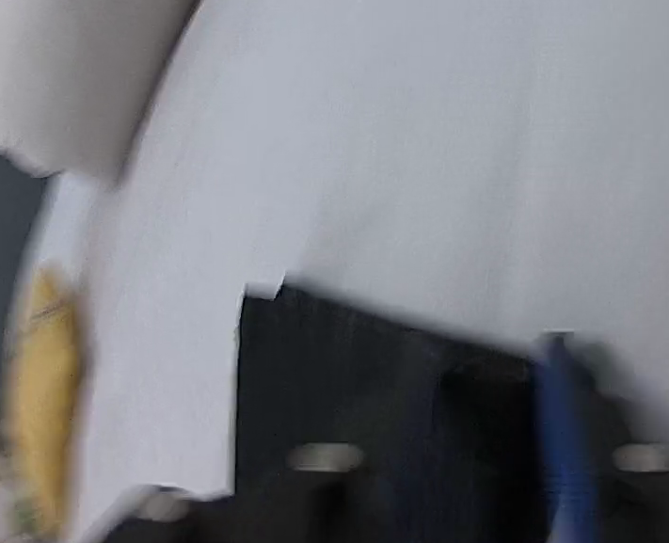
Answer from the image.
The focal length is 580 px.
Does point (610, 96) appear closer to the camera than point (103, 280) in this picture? yes
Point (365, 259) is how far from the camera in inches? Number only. 10.6
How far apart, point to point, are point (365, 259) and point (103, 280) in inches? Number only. 32.9
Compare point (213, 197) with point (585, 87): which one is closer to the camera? point (585, 87)
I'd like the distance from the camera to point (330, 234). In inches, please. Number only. 11.9
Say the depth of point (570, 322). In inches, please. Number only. 6.4
